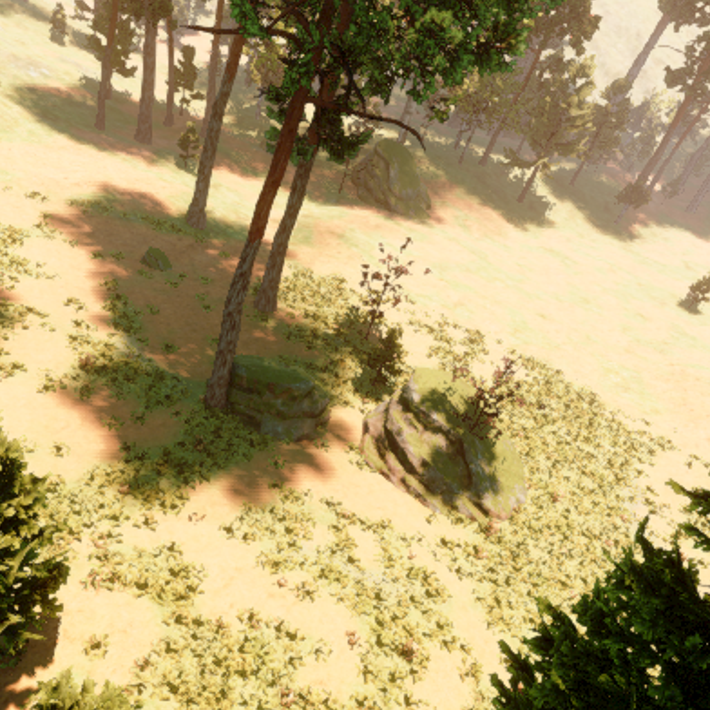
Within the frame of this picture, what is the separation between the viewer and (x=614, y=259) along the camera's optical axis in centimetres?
6215

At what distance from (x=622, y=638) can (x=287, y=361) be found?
23.4 metres

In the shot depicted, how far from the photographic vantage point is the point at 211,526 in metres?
19.5

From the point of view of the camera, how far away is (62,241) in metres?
31.0

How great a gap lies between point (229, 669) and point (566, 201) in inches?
2616

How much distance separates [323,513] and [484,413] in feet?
27.6

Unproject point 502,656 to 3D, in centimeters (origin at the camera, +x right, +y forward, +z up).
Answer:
(489, 1946, -1024)

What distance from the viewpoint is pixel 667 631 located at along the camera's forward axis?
8.27m

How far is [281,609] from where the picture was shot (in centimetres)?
1730

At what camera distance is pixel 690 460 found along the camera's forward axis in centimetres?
3344

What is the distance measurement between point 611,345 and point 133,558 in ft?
125

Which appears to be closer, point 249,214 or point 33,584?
point 33,584

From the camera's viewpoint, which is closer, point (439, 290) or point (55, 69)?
point (439, 290)

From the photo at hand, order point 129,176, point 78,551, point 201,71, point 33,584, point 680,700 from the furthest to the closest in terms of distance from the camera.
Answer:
1. point 201,71
2. point 129,176
3. point 78,551
4. point 33,584
5. point 680,700

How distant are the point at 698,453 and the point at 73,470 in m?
32.5

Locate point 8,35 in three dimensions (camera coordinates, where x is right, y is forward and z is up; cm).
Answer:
(-3318, 5434, 3023)

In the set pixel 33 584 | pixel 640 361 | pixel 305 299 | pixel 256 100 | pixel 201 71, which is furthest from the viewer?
pixel 201 71

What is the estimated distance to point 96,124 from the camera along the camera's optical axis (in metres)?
47.1

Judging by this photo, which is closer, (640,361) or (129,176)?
(129,176)

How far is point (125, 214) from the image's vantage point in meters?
35.5

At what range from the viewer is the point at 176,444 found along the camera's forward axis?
72.7ft

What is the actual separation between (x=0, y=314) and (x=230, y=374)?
33.5ft

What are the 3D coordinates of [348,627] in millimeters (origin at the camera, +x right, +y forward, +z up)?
(-249, 17481, -8527)
